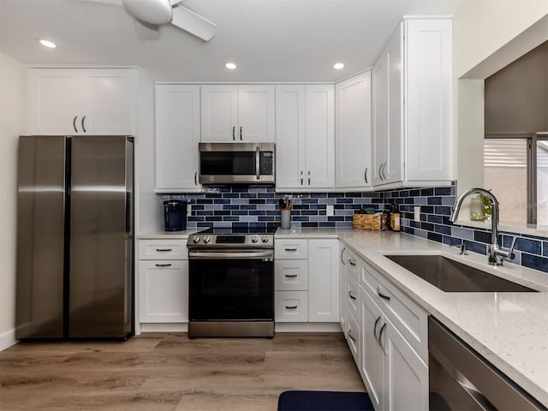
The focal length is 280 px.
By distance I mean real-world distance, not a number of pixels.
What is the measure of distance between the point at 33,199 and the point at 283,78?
2.42 metres

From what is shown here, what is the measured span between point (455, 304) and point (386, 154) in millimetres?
1553

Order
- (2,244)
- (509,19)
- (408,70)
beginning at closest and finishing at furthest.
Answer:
(509,19)
(408,70)
(2,244)

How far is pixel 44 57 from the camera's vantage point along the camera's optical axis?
235 cm

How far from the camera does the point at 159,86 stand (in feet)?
9.19

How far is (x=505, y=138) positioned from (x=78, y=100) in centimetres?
411

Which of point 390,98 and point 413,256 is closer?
point 413,256

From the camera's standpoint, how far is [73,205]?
233cm

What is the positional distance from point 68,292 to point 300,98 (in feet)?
8.86

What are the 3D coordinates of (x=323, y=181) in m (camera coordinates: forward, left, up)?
(2.85, -0.50, 0.25)

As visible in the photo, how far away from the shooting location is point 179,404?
5.42 feet

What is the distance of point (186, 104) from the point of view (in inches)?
110

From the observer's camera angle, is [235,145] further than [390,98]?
Yes

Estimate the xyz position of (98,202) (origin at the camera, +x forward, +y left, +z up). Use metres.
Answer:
(2.33, 1.45, 0.02)

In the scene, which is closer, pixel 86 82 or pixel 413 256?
pixel 413 256

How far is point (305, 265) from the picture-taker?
2521 mm

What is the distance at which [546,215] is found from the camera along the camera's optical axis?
257 centimetres

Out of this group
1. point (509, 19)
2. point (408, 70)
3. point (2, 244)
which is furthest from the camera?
point (2, 244)

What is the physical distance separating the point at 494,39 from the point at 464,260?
1.16 metres

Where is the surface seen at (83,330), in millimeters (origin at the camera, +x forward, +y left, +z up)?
(2330, 1578, -1032)

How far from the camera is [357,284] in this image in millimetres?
1854

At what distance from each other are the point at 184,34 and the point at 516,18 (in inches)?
75.3

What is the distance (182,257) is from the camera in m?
2.52
